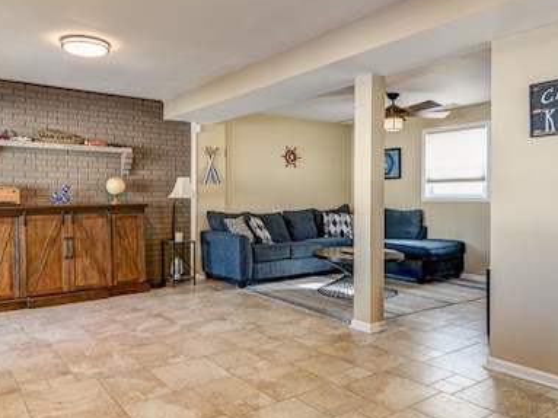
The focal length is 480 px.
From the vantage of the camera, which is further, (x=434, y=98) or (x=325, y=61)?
(x=434, y=98)

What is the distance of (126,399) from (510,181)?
2.75 metres

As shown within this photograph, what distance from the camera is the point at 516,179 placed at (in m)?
3.11

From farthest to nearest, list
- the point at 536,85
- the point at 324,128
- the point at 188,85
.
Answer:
the point at 324,128 > the point at 188,85 > the point at 536,85

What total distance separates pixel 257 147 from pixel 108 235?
288 centimetres

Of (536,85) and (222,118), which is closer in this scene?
(536,85)

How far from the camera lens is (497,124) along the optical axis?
3.21 meters

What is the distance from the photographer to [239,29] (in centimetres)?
372

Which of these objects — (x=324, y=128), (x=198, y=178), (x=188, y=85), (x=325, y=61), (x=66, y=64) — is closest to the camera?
(x=325, y=61)

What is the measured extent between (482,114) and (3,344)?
6.30 m

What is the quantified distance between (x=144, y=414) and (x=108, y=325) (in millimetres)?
1932

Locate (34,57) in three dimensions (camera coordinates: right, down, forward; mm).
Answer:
(-2292, -1419, 4398)

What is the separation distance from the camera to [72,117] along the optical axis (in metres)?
5.74

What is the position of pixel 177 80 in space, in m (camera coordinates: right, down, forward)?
(-1.15, -1.45, 5.34)

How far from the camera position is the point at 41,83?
5.44 meters

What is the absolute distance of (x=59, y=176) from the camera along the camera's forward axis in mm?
5675

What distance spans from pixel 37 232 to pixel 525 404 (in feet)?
15.3

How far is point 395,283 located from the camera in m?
6.38

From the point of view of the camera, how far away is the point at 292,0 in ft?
10.4

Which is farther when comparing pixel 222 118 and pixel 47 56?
pixel 222 118

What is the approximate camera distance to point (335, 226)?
7.65 meters

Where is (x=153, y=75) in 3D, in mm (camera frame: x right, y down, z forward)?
(-1347, -1440, 5070)

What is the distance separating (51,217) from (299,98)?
2.98 metres
